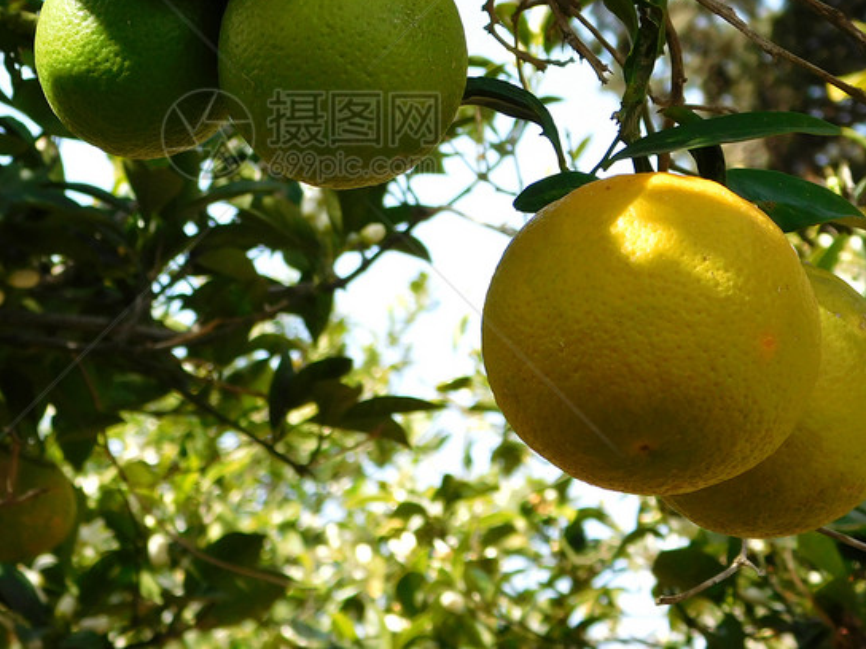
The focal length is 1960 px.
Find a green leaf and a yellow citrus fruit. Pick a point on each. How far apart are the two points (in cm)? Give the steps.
Green leaf: pixel (726, 132), depth ~ 50.5 cm
Yellow citrus fruit: pixel (651, 333), depth ~ 48.6 cm
Offset across the image ~ 5.5 cm
Depth offset = 50.5 - 48.6 = 1.9 cm
Distance = sqrt(offset across the image**2 + depth offset**2) = sqrt(5.5**2 + 1.9**2) = 5.8 cm
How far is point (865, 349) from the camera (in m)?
0.544
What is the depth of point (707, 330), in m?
0.486
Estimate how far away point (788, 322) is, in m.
0.496
